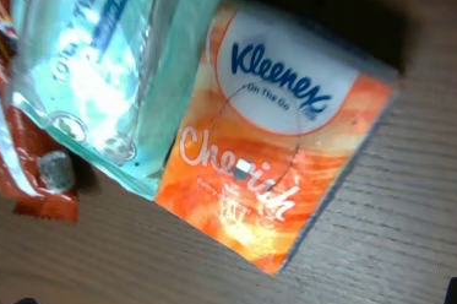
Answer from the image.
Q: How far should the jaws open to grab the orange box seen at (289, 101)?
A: 4.7 cm
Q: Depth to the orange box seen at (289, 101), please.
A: 10.3 cm
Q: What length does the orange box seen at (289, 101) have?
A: 7.1 cm
